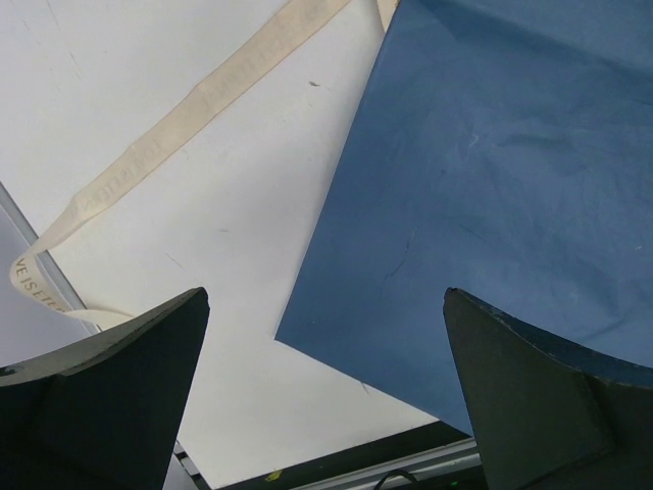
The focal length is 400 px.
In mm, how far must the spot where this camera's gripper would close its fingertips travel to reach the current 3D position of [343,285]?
144

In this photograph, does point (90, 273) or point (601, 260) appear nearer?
point (601, 260)

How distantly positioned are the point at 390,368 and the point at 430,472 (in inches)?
4.02

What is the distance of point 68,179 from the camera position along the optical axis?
1.046 feet

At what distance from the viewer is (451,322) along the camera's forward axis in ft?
0.456

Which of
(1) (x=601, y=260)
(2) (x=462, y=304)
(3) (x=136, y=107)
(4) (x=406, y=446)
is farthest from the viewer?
(4) (x=406, y=446)

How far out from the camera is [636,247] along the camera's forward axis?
24.4cm

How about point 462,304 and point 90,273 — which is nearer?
point 462,304

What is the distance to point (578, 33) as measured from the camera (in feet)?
0.715

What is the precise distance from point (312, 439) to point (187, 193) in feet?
0.760

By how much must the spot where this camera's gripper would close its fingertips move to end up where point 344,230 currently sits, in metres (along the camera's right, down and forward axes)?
(0.008, -0.035, 0.132)

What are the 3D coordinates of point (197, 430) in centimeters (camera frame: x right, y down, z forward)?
(-13.1, 16.4, 36.9)

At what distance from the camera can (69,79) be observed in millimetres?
293

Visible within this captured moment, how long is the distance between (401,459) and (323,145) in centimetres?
26.7

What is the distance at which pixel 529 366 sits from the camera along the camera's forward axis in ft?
0.279

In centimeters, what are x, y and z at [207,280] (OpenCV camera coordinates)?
(-10.3, 2.0, 31.9)

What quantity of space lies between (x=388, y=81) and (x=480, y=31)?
0.194ft

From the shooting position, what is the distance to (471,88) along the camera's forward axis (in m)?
0.237

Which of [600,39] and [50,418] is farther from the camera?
[600,39]

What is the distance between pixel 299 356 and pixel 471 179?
0.617 feet

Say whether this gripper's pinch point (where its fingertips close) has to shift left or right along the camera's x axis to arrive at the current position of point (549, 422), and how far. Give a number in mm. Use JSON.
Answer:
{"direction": "right", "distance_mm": 44}

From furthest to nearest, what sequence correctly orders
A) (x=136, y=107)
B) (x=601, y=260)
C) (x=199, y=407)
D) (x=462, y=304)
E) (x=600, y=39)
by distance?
1. (x=199, y=407)
2. (x=136, y=107)
3. (x=601, y=260)
4. (x=600, y=39)
5. (x=462, y=304)

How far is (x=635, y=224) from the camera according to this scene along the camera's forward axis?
24.0 centimetres

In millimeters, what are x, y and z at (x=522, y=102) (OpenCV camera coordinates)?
(112, -92, 234)

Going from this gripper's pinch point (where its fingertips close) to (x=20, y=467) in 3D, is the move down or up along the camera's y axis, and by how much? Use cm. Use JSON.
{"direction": "down", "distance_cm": 1.7}

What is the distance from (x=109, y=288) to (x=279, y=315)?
0.158m

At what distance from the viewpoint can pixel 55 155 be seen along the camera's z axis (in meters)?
0.315
